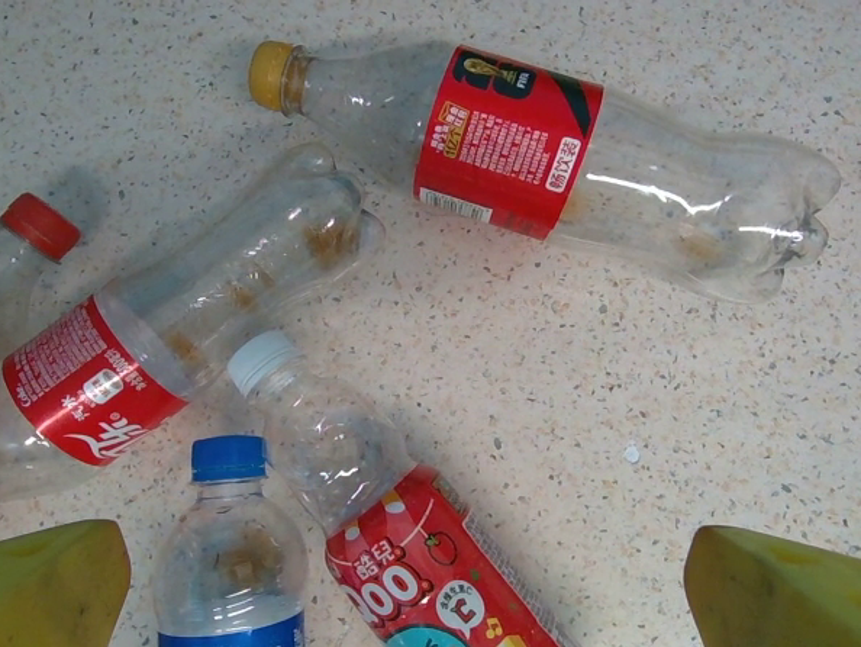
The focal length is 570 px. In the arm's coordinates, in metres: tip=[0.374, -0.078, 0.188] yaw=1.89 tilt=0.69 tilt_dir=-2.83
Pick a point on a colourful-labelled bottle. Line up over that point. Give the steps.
Colourful-labelled bottle: pixel (434, 573)
Going straight down, the gripper lands at: (404, 509)
Gap right in the picture ≈ 0.011 m
Gap up in the picture ≈ -0.021 m
Picture right, in the arm's axes = (cos(yaw), sin(yaw)) = (cos(1.89), sin(1.89)) = (-0.314, 0.949)
Picture up, in the arm's axes = (-sin(yaw), cos(yaw)) = (-0.949, -0.314)
Move = gap right · picture right + gap up · picture up = 0.011 · (-0.314, 0.949) + (-0.021) · (-0.949, -0.314) = (0.016, 0.017) m
Goal = tip + move = (0.374, -0.078) + (0.016, 0.017) = (0.390, -0.061) m
Length of the move = √(0.016² + 0.017²) = 0.023 m
Lined up already (within 0.02 m)? 0.023 ≥ 0.02, so no
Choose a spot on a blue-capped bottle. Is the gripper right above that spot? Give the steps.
Blue-capped bottle: pixel (231, 580)
Going straight down, the gripper lands at: (404, 509)
Gap right in the picture ≈ -0.065 m
Gap up in the picture ≈ -0.027 m
Picture right, in the arm's axes = (cos(yaw), sin(yaw)) = (cos(1.89), sin(1.89)) = (-0.314, 0.949)
Picture up, in the arm's axes = (-sin(yaw), cos(yaw)) = (-0.949, -0.314)
Move = gap right · picture right + gap up · picture up = -0.065 · (-0.314, 0.949) + (-0.027) · (-0.949, -0.314) = (0.046, -0.053) m
Goal = tip + move = (0.374, -0.078) + (0.046, -0.053) = (0.420, -0.131) m
Length of the move = √(0.046² + (-0.053)²) = 0.070 m
Lined up (within 0.02 m)? 0.070 ≥ 0.02, so no
